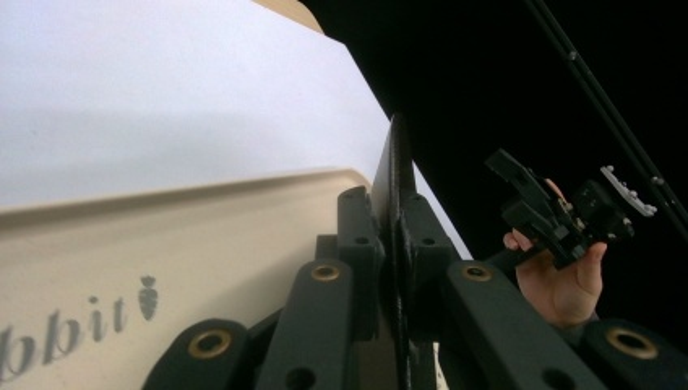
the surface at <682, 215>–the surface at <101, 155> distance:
1.591 metres
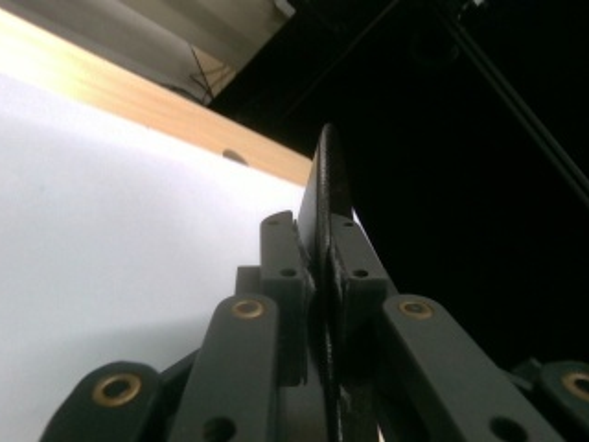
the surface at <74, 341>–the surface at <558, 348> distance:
1.544 metres
